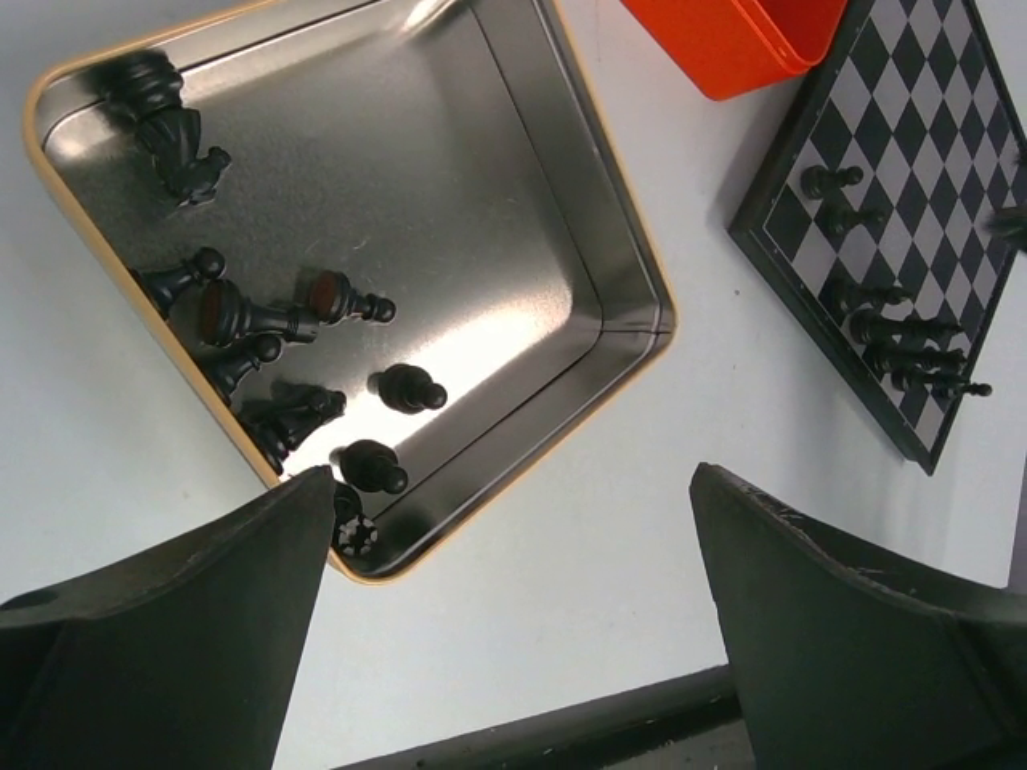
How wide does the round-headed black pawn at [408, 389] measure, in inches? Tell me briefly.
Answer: Around 0.8 inches across.
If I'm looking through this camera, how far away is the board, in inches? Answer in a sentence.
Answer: It's 17.4 inches away.
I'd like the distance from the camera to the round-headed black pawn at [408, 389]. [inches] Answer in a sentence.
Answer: It's 10.2 inches away.
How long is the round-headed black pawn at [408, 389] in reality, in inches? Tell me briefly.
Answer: Roughly 1.1 inches.
